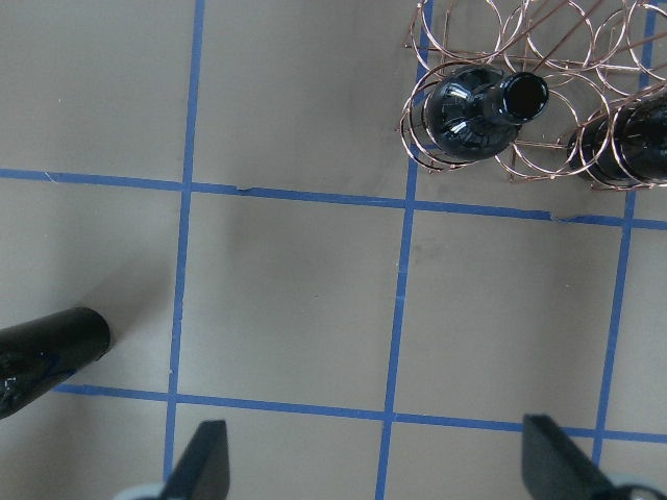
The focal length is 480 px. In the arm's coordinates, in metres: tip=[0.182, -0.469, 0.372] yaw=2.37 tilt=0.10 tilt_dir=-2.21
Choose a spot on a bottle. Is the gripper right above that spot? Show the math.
Bottle: at (473, 114)
Where the gripper would land: (352, 298)
Gap right in the picture ≈ 0.086 m
Gap up in the picture ≈ 0.149 m
Picture right, in the arm's axes = (cos(yaw), sin(yaw)) = (cos(2.37), sin(2.37)) = (-0.717, 0.697)
Picture up, in the arm's axes = (-sin(yaw), cos(yaw)) = (-0.697, -0.717)
Move = gap right * picture right + gap up * picture up = 0.086 * (-0.717, 0.697) + 0.149 * (-0.697, -0.717) = (-0.166, -0.047) m
Target = tip + move = (0.182, -0.469) + (-0.166, -0.047) = (0.016, -0.516) m
Distance to move = sqrt((-0.166)^2 + (-0.047)^2) = 0.173 m
Lined up (within 0.02 m)? 0.173 >= 0.02, so no
